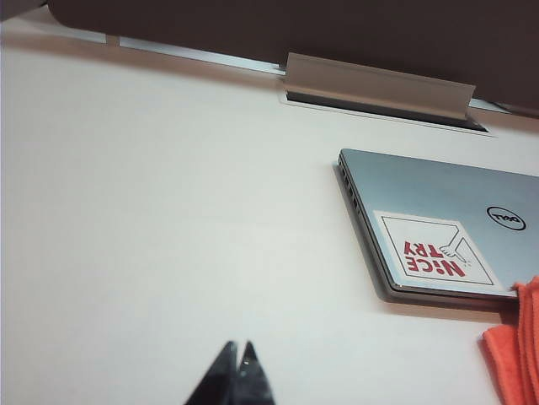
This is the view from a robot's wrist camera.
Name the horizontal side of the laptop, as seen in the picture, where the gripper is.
Left.
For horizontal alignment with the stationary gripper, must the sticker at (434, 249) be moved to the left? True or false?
True.
